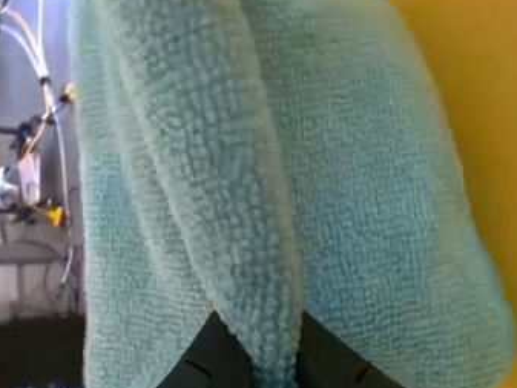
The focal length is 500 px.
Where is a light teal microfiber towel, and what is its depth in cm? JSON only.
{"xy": [249, 157], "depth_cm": 8.8}
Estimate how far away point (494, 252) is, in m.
0.134
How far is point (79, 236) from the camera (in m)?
2.589
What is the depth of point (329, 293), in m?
0.108
